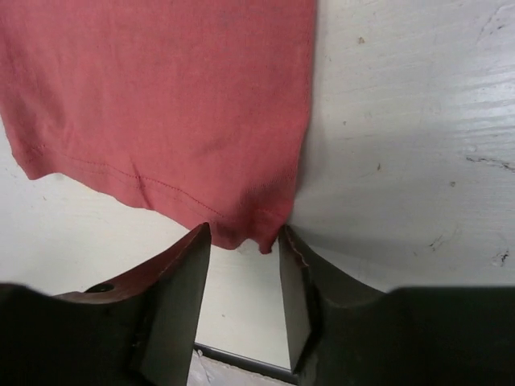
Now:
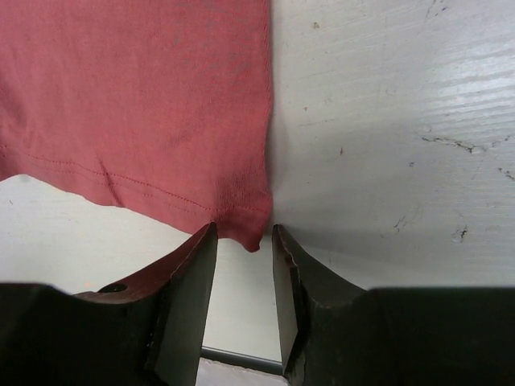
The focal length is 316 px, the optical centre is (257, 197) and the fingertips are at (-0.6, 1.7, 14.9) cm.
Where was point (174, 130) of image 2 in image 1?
[208, 138]
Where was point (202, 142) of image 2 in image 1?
[235, 151]
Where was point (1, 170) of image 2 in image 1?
[37, 169]
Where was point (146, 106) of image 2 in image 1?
[182, 113]
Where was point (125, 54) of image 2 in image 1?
[165, 62]
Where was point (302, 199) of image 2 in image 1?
[335, 212]
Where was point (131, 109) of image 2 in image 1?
[167, 116]
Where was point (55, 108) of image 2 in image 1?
[93, 112]
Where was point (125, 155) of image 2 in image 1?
[158, 160]
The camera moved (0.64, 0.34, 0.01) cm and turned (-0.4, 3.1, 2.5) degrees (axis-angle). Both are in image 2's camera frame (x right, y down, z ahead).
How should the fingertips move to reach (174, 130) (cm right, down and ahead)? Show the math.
In image 1: (208, 138)
Lens distortion: small
With the camera's turn undone = (208, 138) rotated by (0.4, -3.1, -2.5) degrees = (188, 138)
Disparity in x = 188 − 174 = 14 px
Pixels from centre = 188 − 257 = -69 px
Depth = (focal length × move right − pixels from centre × move ahead) ÷ disparity = (316 × 0.64 − (-69) × 0.01) ÷ 14 = (202.24 − (-0.69)) ÷ 14 = 202.93 ÷ 14 = 14.5 cm
Right of the camera = (x − centre x) × depth ÷ focal length = (174 − 257) × 14.5 ÷ 316 = -3.8 cm
Down from the camera = (y − centre y) × depth ÷ focal length = (130 − 197) × 14.5 ÷ 316 = -3.1 cm
Offset = (right, down, depth) − fingertips = (-3.8, -3.1, 14.5) − (-0.6, 1.7, 14.9) = (-3.2, -4.8, -0.4) cm
Between the fingers? no
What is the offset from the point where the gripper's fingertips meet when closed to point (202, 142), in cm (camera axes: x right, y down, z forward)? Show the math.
In image 1: (235, 151)
Lens distortion: small
With the camera's turn undone = (235, 151) rotated by (0.4, -3.1, -2.5) degrees = (216, 150)
Disparity in x = 216 − 202 = 14 px
Pixels from centre = 216 − 257 = -41 px
Depth = (focal length × move right − pixels from centre × move ahead) ÷ disparity = (316 × 0.64 − (-41) × 0.01) ÷ 14 = (202.24 − (-0.41)) ÷ 14 = 202.65 ÷ 14 = 14.5 cm
Right of the camera = (x − centre x) × depth ÷ focal length = (202 − 257) × 14.5 ÷ 316 = -2.5 cm
Down from the camera = (y − centre y) × depth ÷ focal length = (142 − 197) × 14.5 ÷ 316 = -2.5 cm
Offset = (right, down, depth) − fingertips = (-2.5, -2.5, 14.5) − (-0.6, 1.7, 14.9) = (-1.9, -4.2, -0.4) cm
Between the fingers? no
